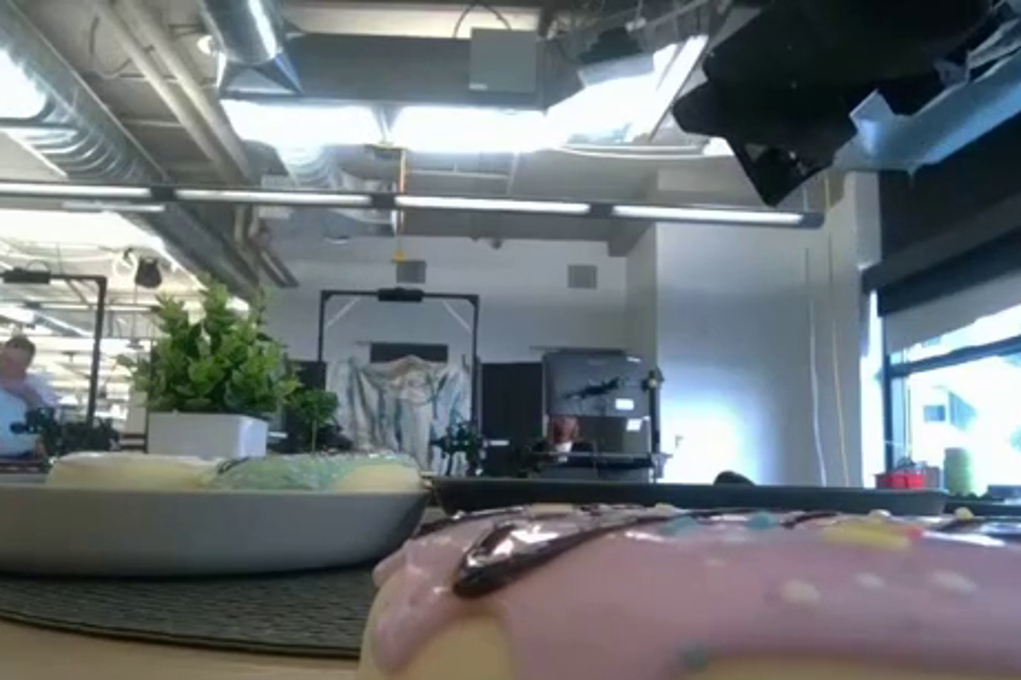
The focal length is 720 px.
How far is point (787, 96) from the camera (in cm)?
27.1
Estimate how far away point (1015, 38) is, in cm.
26.6
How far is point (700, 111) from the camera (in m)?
0.258
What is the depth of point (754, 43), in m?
0.232
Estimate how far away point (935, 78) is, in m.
0.266
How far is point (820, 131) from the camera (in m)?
0.272
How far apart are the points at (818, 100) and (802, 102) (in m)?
0.008
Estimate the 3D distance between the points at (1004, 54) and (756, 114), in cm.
10.8
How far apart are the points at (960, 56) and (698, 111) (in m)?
0.093
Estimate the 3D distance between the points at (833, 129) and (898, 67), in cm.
3.5
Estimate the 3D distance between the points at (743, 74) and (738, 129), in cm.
3.4
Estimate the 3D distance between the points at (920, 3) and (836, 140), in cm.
5.8
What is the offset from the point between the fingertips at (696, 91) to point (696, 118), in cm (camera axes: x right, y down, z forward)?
0.3, 0.5, 1.0
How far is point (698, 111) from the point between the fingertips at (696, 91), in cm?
1.2
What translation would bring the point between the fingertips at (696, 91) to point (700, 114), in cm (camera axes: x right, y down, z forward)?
0.5, 0.3, 1.1
